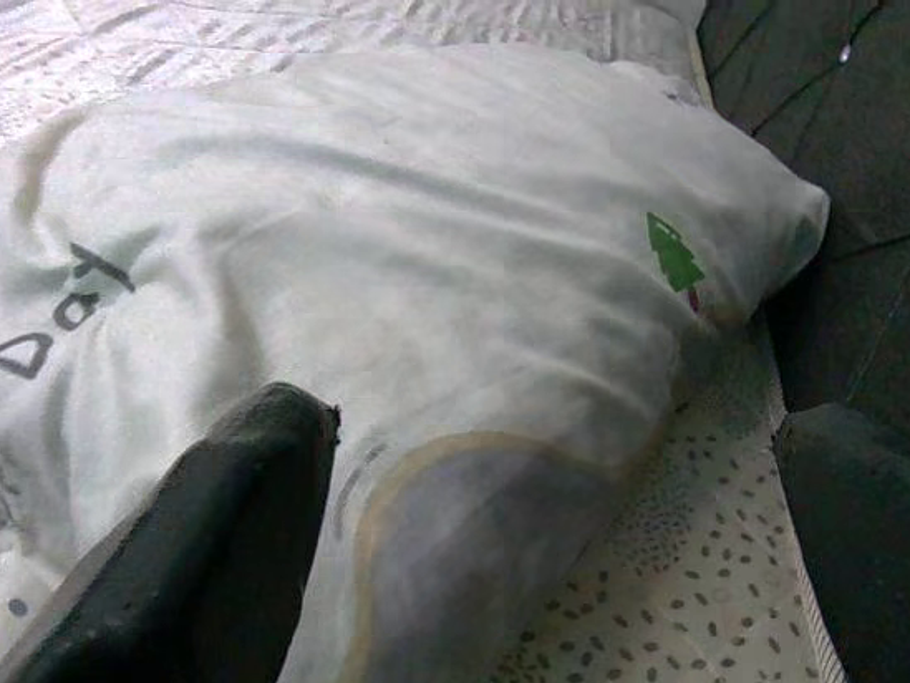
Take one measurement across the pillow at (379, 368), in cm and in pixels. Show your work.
Physical span ≈ 30.4 cm
Endpoints: (68, 114), (589, 539)
Apparent span = √((589 − 68)² + (539 − 114)²) = 672 px
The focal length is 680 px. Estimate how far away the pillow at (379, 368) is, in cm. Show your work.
Depth = focal length × physical span / apparent span = 680 × 30.4 / 672 = 30.8 cm
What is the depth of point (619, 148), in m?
0.365
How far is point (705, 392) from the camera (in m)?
0.495
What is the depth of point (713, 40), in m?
0.996
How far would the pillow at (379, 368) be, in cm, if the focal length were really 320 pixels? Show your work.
Depth = focal length × physical span / apparent span = 320 × 30.4 / 672 = 14.5 cm
